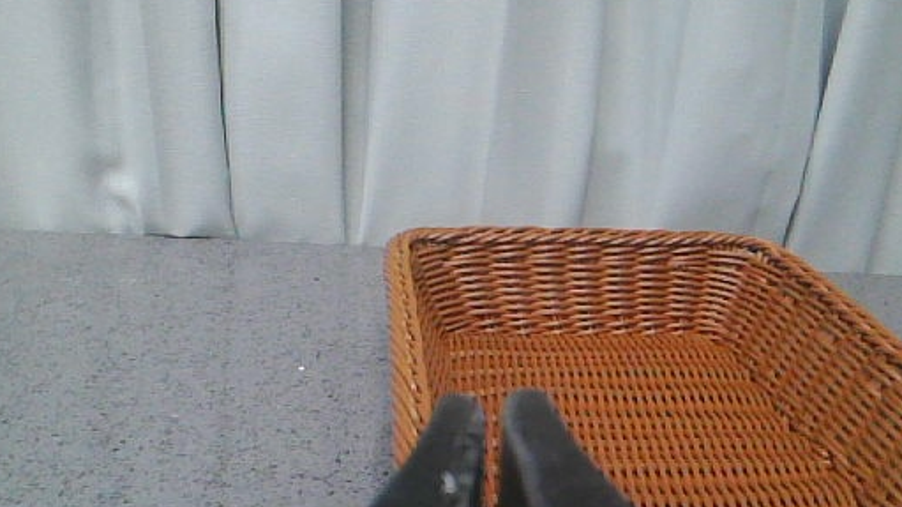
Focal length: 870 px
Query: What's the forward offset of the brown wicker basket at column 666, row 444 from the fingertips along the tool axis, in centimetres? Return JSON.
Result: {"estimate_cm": 25.5}
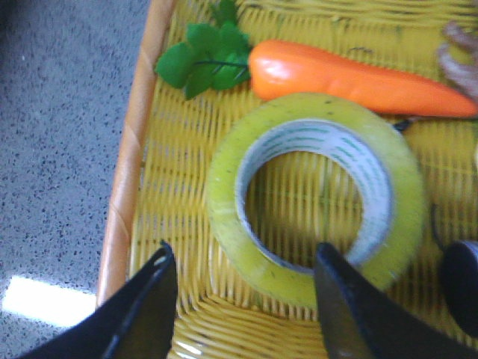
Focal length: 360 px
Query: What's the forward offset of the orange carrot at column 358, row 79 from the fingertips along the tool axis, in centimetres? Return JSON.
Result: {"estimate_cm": 13.6}
